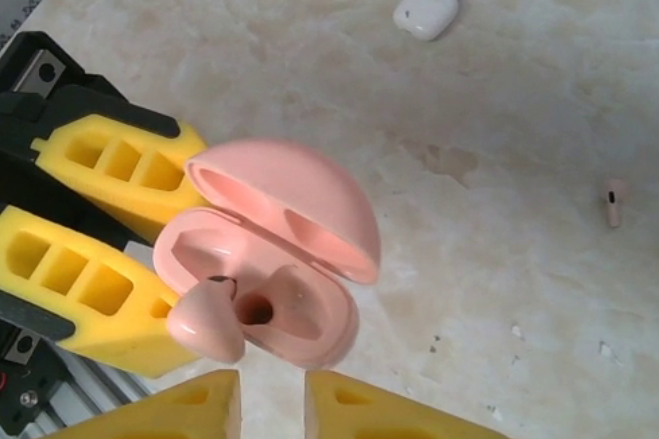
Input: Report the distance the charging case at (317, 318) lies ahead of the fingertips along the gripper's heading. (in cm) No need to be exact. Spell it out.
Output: Two centimetres
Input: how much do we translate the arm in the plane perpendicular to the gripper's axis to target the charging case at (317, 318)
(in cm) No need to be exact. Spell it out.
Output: One centimetre right; zero centimetres up
